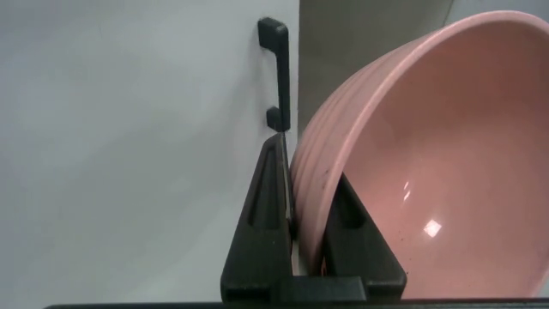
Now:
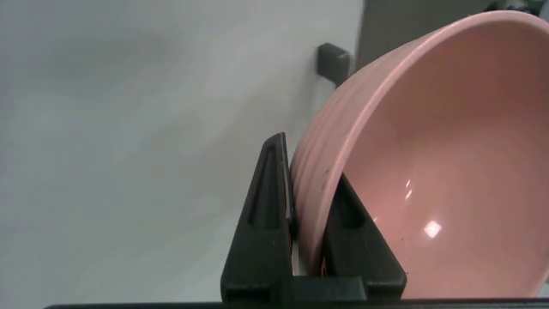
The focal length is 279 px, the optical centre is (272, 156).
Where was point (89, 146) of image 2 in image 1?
[41, 105]
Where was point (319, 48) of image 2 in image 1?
[258, 22]
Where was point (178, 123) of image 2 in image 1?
[124, 88]
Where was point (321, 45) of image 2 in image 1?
[260, 19]
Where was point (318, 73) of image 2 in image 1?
[262, 46]
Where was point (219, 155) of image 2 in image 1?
[169, 121]
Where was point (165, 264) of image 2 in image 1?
[129, 227]
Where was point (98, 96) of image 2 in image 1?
[44, 59]
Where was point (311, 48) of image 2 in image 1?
[252, 24]
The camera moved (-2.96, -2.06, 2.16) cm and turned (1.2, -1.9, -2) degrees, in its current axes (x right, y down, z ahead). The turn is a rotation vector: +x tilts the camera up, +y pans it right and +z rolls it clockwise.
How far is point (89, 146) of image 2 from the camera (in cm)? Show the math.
In image 1: (41, 105)
Lens distortion: small
Without the rotation = (41, 105) rotated by (-1.2, 1.9, 2) degrees = (59, 105)
Shift in y = 105 − 146 = -41 px
Pixels from centre = 105 − 156 = -51 px
Depth = (focal length × move down − pixels from centre × move ahead) ÷ shift = (279 × (-2.06) − (-51) × 2.16) ÷ (-41) = (-574.74 − (-110.16)) ÷ (-41) = -464.58 ÷ (-41) = 11.3 cm
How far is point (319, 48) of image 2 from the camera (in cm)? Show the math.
In image 1: (258, 22)
Lens distortion: small
Without the rotation = (258, 22) rotated by (-1.2, 1.9, 2) degrees = (272, 29)
Shift in x = 272 − 319 = -47 px
Pixels from centre = 272 − 272 = 0 px
Depth = (focal length × move right − pixels from centre × move ahead) ÷ shift = (279 × (-2.96) − 0 × 2.16) ÷ (-47) = (-825.84 − 0) ÷ (-47) = -825.84 ÷ (-47) = 17.6 cm
